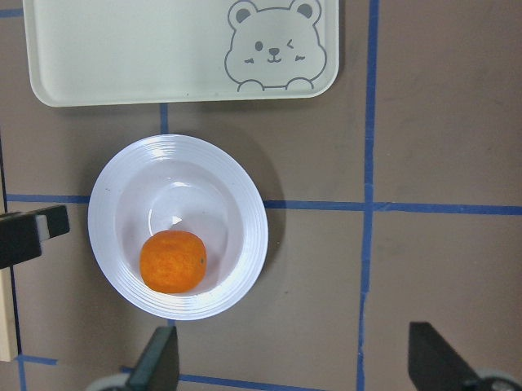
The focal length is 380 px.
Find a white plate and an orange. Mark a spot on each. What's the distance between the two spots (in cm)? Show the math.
White plate: pixel (167, 181), depth ~ 45.9 cm
Orange: pixel (173, 257), depth ~ 41.4 cm
Offset in the image plane ~ 8.7 cm
Depth offset = 45.9 - 41.4 = 4.5 cm
Total distance = sqrt(offset in the image plane**2 + depth offset**2) = sqrt(8.7**2 + 4.5**2) = 9.8 cm
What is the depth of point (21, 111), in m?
0.493
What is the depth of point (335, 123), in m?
0.428
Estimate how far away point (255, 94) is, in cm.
43.7
